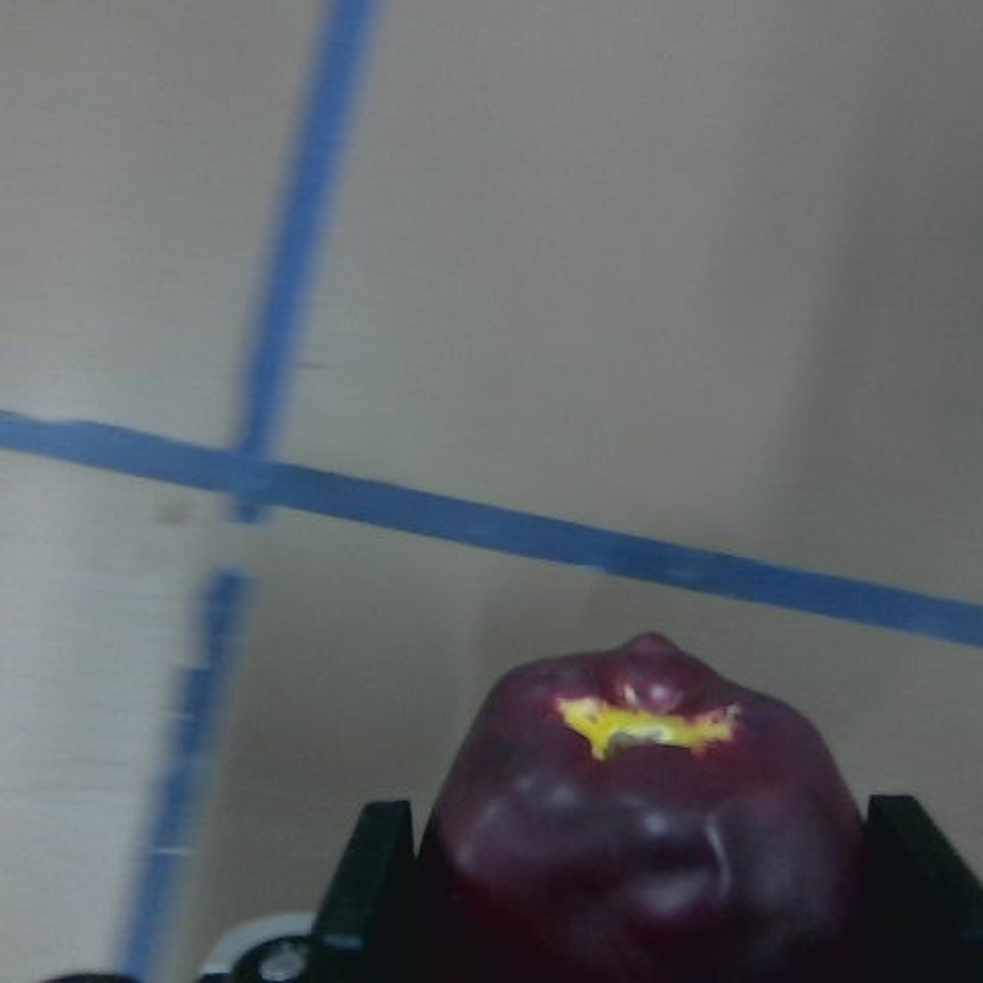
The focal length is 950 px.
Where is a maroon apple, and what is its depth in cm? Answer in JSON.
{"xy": [646, 820], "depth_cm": 12.6}
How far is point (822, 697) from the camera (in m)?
0.230
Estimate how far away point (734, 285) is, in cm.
21.5
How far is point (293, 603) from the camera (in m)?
0.219
